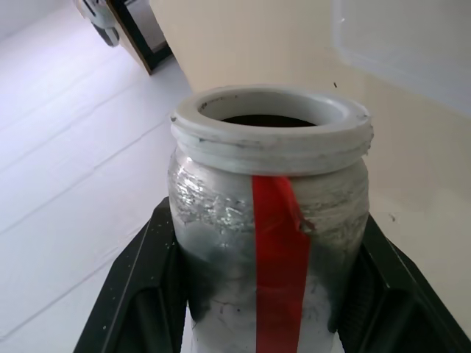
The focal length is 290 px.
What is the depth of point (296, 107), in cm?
7.2
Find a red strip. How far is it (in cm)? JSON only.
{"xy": [285, 320], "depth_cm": 6.4}
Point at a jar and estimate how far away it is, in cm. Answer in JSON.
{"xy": [218, 156], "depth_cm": 5.5}
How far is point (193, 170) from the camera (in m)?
0.059
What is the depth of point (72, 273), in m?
0.898
